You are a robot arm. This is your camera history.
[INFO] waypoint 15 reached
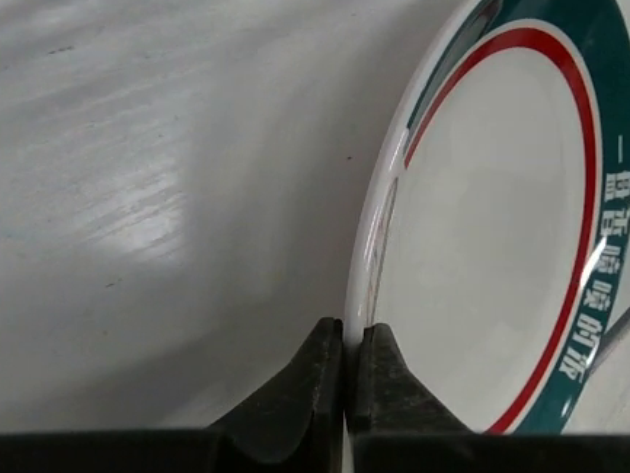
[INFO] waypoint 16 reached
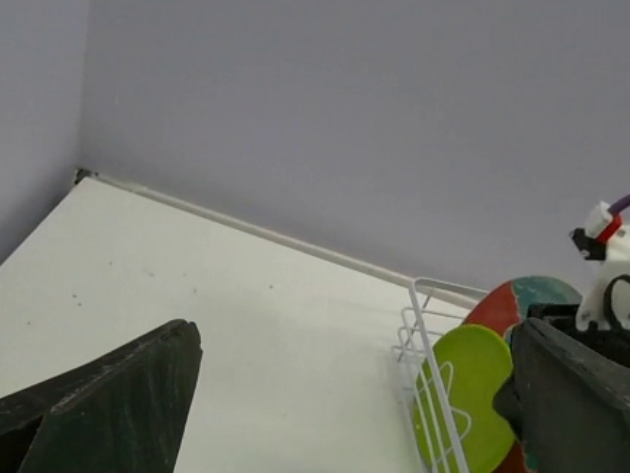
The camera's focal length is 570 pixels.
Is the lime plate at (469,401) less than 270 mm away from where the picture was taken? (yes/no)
no
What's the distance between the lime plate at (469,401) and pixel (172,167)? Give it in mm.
473
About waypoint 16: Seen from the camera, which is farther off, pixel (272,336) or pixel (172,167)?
pixel (172,167)
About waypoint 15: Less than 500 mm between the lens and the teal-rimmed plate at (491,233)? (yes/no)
yes
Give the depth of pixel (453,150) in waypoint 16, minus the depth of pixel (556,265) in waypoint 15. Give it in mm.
453
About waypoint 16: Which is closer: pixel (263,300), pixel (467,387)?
pixel (467,387)
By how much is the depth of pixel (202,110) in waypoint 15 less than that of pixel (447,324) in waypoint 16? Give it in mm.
600
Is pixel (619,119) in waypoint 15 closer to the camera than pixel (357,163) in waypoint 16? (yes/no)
yes
